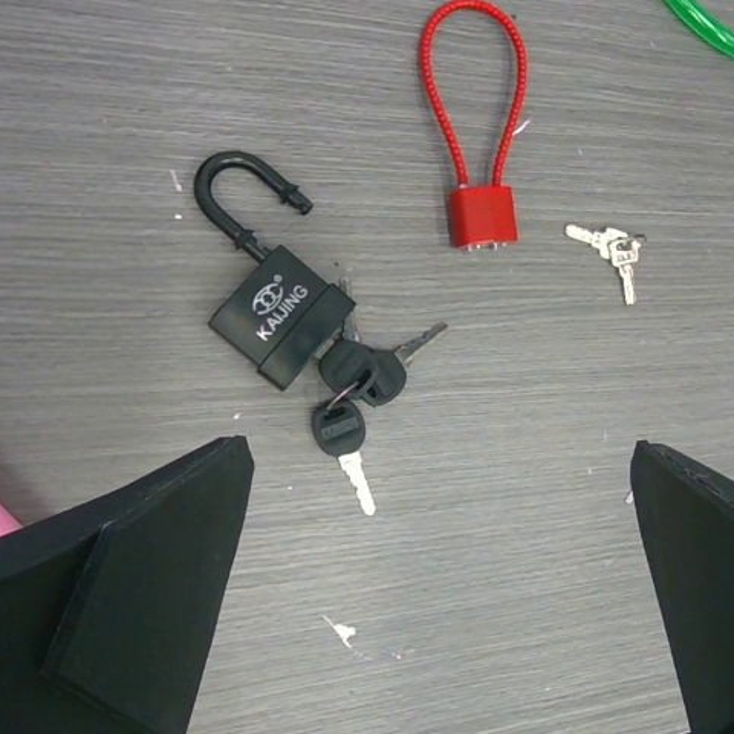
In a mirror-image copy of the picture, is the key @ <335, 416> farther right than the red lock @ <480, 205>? yes
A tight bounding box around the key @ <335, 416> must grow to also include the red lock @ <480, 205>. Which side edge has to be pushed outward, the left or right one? right
